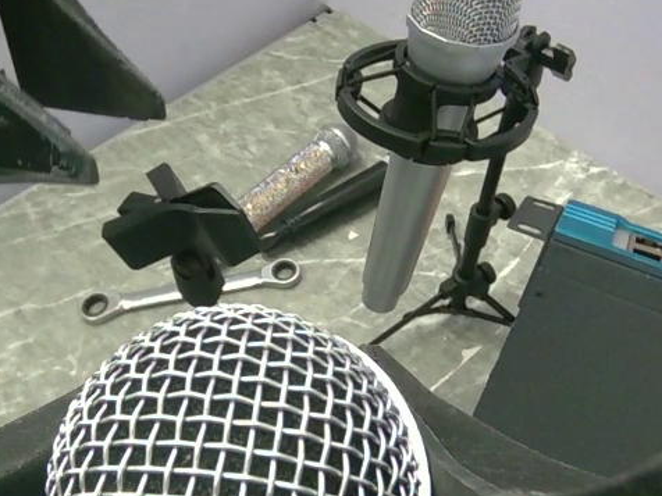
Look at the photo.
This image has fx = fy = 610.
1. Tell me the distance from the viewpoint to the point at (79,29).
Roughly 26.0 centimetres
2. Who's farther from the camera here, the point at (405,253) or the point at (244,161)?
The point at (244,161)
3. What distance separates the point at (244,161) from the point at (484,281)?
Roughly 33.2 centimetres
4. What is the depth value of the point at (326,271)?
Roughly 63.3 centimetres
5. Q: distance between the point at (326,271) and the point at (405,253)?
Roughly 26.7 centimetres
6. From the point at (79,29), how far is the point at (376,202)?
Roughly 45.3 centimetres
